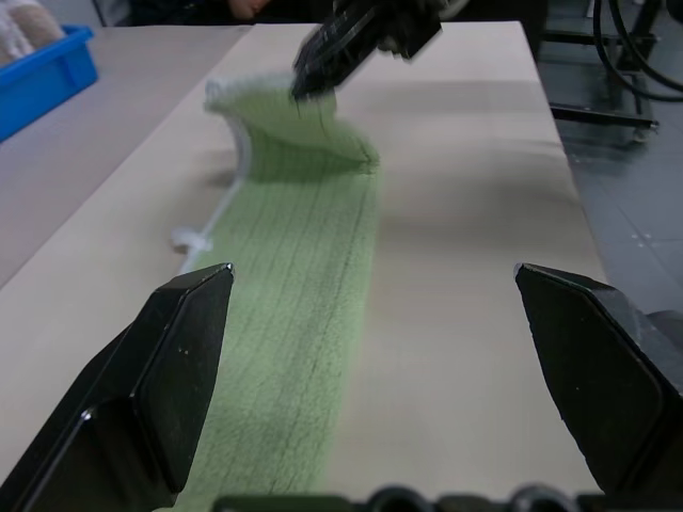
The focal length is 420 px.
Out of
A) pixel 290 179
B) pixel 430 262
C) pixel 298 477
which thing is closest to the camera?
pixel 298 477

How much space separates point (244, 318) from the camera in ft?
0.776

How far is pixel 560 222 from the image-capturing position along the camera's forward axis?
283 mm

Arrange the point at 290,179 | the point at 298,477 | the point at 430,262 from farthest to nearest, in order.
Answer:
the point at 290,179, the point at 430,262, the point at 298,477

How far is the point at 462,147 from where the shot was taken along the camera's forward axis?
0.355 m

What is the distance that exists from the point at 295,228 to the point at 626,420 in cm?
24.1

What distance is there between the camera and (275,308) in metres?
0.242

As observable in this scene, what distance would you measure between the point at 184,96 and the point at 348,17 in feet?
0.980

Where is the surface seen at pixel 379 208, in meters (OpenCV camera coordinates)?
(0.028, -0.035, 0.303)

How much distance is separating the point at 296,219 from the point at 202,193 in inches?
3.36

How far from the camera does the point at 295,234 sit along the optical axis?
28.5 cm

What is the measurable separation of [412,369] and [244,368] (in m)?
0.084

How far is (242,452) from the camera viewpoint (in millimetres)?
184

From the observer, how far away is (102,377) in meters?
0.060

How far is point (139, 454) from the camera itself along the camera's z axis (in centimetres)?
6.2

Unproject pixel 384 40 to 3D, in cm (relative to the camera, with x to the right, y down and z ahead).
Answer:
(2.7, -13.5, 25.9)

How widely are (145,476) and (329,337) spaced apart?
0.166 metres

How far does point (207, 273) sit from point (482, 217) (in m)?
0.239

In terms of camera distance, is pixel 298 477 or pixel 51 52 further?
pixel 51 52

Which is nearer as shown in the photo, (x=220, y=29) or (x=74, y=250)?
(x=74, y=250)

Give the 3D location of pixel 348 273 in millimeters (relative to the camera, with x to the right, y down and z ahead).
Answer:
(5, 10, 260)

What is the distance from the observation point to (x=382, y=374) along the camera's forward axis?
21.0 cm
